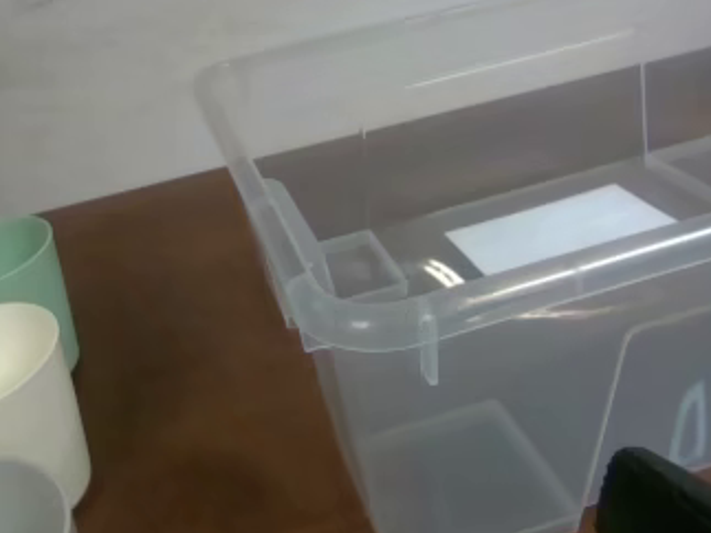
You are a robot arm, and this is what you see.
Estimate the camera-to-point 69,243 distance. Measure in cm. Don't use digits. fifty-three centimetres
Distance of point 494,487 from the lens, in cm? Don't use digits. twenty-six centimetres
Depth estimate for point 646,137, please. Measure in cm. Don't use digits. fifty-two centimetres
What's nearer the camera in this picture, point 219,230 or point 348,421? point 348,421
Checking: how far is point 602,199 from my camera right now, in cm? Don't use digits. forty-nine centimetres
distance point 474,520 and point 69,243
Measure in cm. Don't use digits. thirty-eight centimetres
